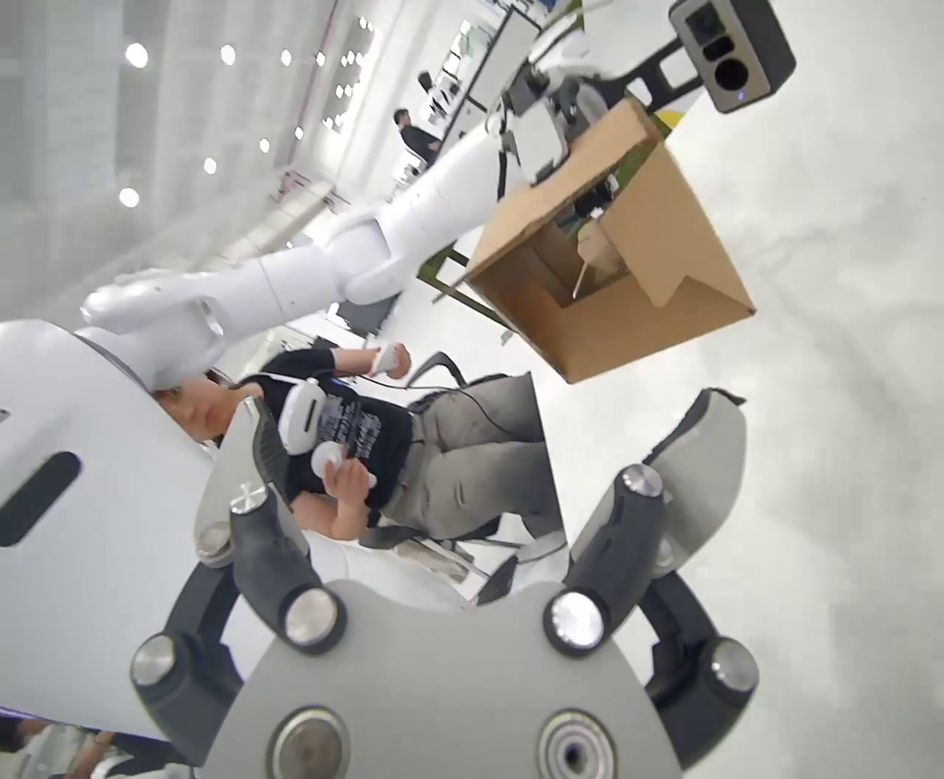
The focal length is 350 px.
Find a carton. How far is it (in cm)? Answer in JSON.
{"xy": [647, 277], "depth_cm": 10.6}
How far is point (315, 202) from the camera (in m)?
5.55
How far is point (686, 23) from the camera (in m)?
0.16
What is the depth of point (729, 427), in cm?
8.2
